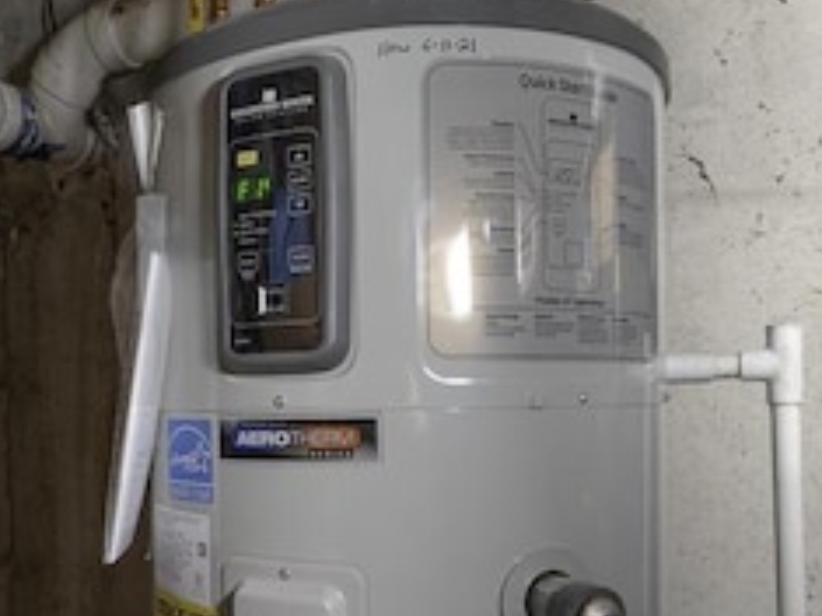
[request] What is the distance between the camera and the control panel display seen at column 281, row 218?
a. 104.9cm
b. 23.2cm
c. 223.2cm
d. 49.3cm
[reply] a
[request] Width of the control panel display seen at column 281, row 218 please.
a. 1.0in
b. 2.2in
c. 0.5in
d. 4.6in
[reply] d
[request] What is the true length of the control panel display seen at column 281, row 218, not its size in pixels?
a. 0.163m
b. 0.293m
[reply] b
